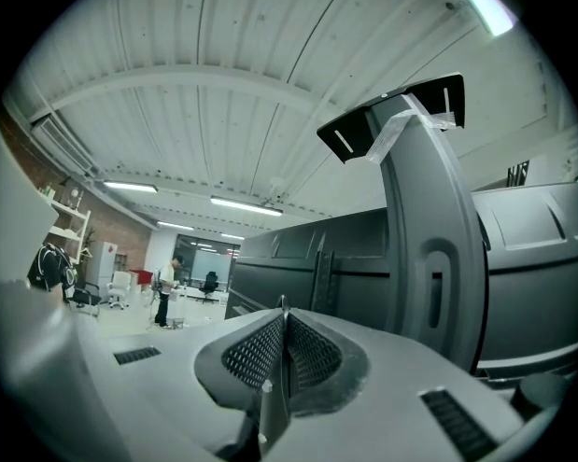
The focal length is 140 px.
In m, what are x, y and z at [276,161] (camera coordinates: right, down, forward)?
(-0.154, -0.892, 1.727)

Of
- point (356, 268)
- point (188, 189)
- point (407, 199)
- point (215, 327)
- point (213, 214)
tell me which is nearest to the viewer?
point (215, 327)

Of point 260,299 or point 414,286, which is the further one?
point 260,299

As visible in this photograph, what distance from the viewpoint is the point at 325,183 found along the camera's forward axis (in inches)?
81.03

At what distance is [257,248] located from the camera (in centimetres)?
49.8

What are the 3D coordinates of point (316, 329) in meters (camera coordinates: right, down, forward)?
(0.017, 0.060, 0.074)

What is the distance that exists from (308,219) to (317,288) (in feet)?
8.967

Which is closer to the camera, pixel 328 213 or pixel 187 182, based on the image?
pixel 187 182

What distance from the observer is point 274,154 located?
160.5 centimetres

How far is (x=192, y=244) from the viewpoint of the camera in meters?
4.737

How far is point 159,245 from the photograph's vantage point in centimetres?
418.1

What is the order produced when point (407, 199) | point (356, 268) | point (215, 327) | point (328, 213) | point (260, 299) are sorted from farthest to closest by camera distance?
1. point (328, 213)
2. point (260, 299)
3. point (356, 268)
4. point (407, 199)
5. point (215, 327)

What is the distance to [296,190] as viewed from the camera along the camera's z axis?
2345 mm

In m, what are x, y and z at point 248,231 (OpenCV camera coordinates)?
(-1.265, 0.025, 4.352)

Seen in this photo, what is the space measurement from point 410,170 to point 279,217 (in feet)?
11.487

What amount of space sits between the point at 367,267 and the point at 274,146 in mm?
1668

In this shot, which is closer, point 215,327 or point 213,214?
point 215,327

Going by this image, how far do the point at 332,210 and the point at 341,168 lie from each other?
49.11 inches

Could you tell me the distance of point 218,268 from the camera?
4896mm

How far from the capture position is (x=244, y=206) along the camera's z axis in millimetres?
2167

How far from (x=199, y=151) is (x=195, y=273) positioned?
4.647 m

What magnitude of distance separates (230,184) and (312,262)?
241.0 centimetres

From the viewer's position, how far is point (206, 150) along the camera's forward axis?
154.2 centimetres
